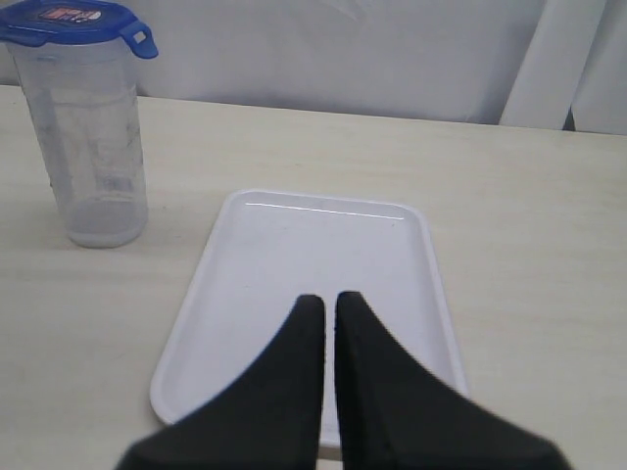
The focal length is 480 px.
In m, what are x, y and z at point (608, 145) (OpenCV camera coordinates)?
(0.424, -0.100, 0.698)

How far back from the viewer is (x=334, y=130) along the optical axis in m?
0.662

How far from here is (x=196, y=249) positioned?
1.401 ft

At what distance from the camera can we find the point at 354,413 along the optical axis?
0.079 meters

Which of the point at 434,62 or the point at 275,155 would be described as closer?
the point at 275,155

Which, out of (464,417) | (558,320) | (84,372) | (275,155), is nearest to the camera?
(464,417)

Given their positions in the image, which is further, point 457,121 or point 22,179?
point 457,121

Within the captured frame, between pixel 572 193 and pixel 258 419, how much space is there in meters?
0.599

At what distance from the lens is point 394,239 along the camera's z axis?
0.464 m

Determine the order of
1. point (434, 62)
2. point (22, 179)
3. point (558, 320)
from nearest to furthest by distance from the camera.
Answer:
1. point (558, 320)
2. point (22, 179)
3. point (434, 62)

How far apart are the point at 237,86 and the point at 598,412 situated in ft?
1.883

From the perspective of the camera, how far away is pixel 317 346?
0.090 m

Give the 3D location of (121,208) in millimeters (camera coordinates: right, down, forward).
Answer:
(-158, -6, 403)

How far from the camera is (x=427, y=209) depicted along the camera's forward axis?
51.5 cm

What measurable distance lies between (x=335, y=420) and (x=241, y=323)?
3.92 inches

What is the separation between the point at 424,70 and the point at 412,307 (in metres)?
0.413

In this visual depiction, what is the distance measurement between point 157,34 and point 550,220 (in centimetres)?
54.1

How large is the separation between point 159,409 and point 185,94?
51.1 cm

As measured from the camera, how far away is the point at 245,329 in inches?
14.02

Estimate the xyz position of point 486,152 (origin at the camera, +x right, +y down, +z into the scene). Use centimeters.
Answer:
(23.1, -8.4, 64.5)

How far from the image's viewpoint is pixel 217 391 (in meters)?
0.313

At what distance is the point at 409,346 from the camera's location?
1.170ft
